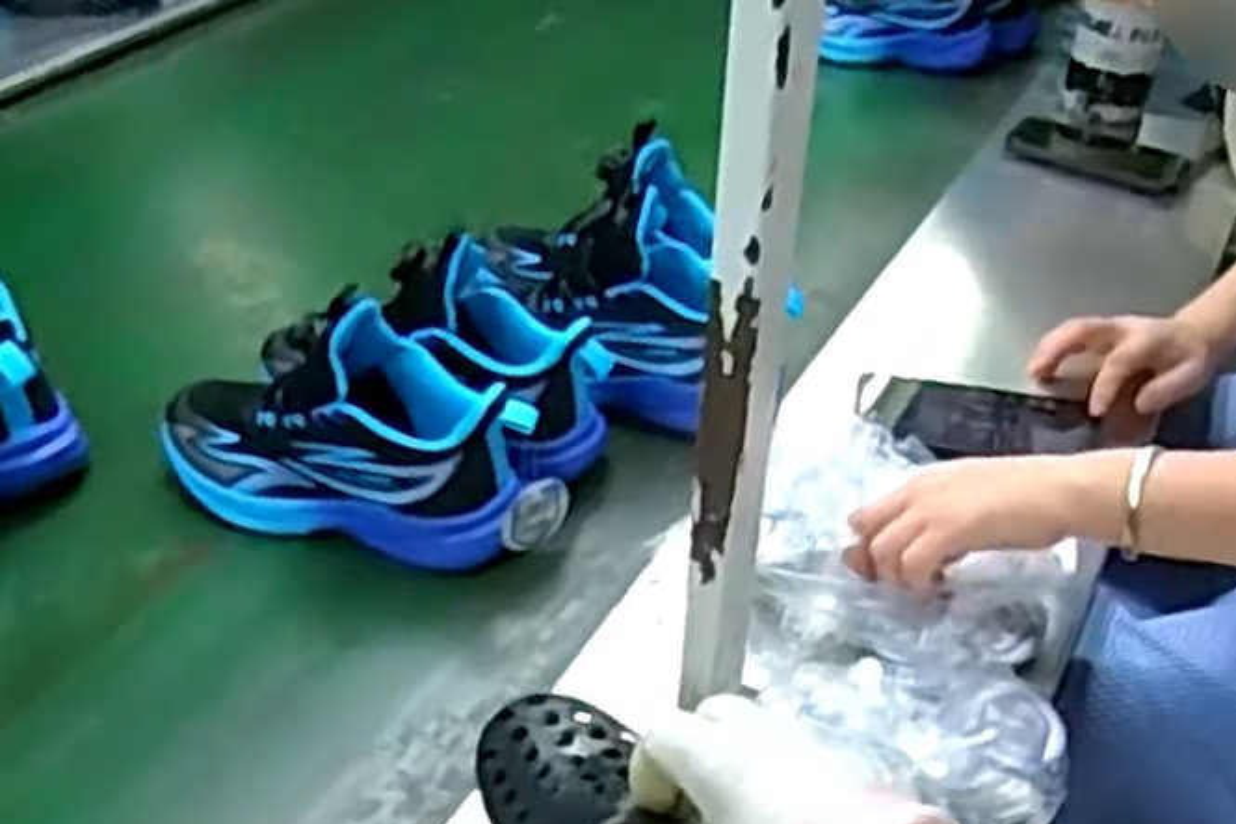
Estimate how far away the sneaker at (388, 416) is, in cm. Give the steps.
Edges: (178, 483), (565, 485)
Real size across the line of sight ≈ 22.9 cm
Size in pixels = sqrt((565 - 178)^2 + (485 - 483)^2) = 387 px
Focal length ≈ 1440 px
Depth = focal length * real size / size in pixels = 1440 * 22.9 / 387 = 85.2 cm
